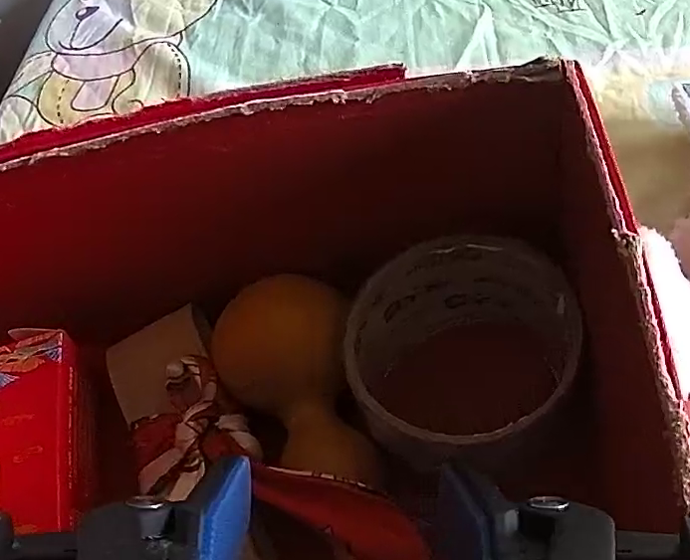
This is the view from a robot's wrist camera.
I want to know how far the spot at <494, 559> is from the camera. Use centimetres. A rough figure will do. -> Roughly 9 cm.
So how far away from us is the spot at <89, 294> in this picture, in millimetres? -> Estimated at 277 mm.
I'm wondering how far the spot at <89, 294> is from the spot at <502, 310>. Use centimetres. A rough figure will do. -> Around 16 cm.
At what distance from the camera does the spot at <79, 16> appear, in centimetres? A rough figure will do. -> About 48 cm.
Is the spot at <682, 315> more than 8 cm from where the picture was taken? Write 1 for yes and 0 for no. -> 1
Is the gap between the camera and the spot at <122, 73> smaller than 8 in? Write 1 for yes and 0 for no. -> 0
